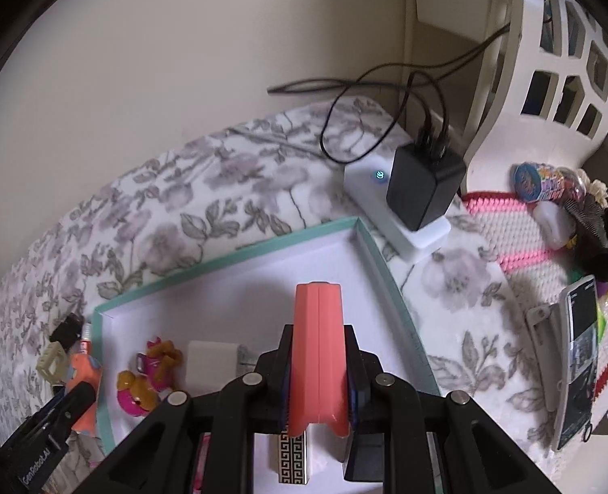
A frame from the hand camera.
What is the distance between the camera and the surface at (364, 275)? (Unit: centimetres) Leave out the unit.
20.8
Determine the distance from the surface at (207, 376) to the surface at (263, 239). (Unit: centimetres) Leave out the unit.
13.8
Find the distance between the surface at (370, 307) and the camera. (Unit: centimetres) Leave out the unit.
19.2
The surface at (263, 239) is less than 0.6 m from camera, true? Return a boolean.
True
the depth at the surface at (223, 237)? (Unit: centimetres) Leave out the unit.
25.1
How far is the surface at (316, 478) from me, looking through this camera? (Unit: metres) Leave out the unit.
0.125
